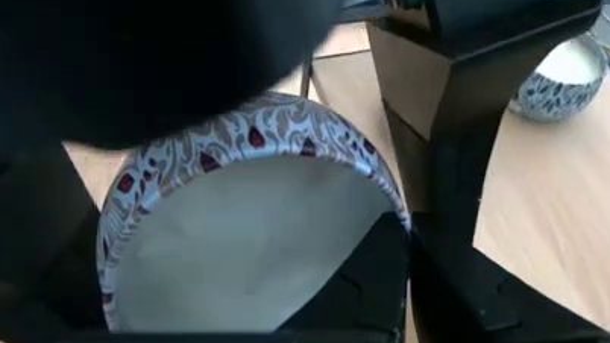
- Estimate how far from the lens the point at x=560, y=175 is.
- I'd estimate 247 millimetres.
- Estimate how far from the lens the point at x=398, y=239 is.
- I'd estimate 89 millimetres.
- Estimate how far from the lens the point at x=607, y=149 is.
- I'd estimate 259 millimetres.
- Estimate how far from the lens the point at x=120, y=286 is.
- I'd estimate 102 millimetres.
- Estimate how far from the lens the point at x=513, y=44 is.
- I'd estimate 78 millimetres.
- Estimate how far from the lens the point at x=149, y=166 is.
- I'd estimate 97 millimetres.
